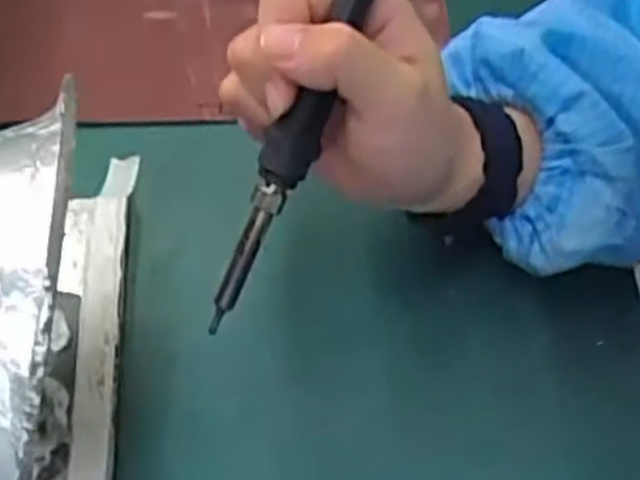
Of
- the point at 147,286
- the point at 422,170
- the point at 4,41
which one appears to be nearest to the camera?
the point at 422,170

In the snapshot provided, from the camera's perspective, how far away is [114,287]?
423 millimetres

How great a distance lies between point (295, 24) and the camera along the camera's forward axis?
1.038 ft

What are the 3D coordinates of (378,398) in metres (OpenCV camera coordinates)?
(0.027, 0.074, 0.425)

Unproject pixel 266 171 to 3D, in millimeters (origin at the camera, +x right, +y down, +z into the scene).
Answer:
(-20, -25, 334)

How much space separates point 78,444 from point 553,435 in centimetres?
21.0

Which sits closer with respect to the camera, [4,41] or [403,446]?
[403,446]

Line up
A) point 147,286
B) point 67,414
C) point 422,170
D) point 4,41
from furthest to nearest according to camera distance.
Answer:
1. point 4,41
2. point 147,286
3. point 67,414
4. point 422,170

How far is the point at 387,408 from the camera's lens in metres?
0.42

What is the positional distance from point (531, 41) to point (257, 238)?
0.14 m

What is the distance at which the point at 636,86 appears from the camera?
0.39 metres

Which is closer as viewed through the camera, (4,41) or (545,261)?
(545,261)

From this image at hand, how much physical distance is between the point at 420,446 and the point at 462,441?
19mm

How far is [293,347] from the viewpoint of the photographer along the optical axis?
1.414 feet

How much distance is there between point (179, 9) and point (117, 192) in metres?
0.12

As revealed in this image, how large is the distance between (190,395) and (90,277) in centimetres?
7.4

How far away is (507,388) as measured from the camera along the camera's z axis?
426 mm

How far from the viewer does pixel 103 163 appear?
45.6 cm

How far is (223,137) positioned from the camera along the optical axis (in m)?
0.47

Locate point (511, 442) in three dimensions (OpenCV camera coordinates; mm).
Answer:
(86, 91, 414)

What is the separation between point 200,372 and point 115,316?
47 mm

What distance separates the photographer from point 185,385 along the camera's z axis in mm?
415

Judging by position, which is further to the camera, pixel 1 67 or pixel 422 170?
pixel 1 67
